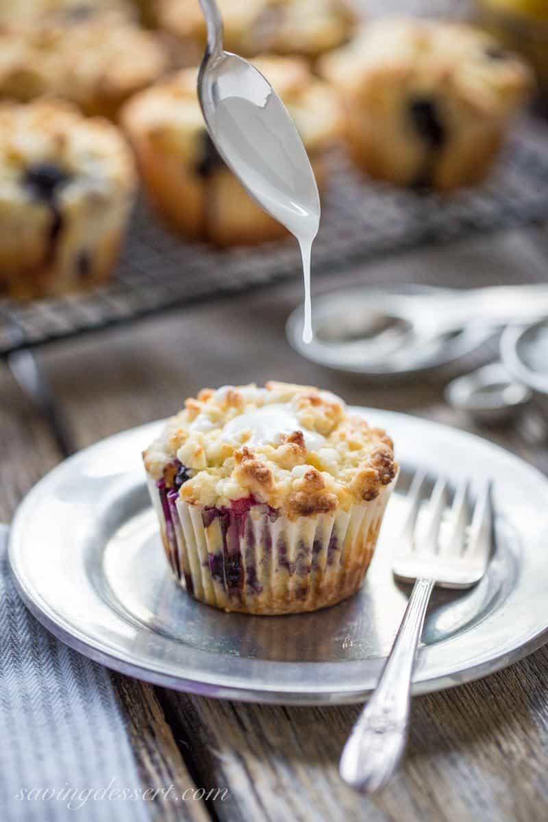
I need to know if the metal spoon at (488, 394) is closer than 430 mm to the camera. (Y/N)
N

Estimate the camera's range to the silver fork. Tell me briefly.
The silver fork lies at roughly 454 mm from the camera.

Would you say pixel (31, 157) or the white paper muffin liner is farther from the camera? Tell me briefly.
Of the two, pixel (31, 157) and the white paper muffin liner, the farther is pixel (31, 157).

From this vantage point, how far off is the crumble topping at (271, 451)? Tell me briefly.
From where the picture was taken, the crumble topping at (271, 451) is about 440 mm away.

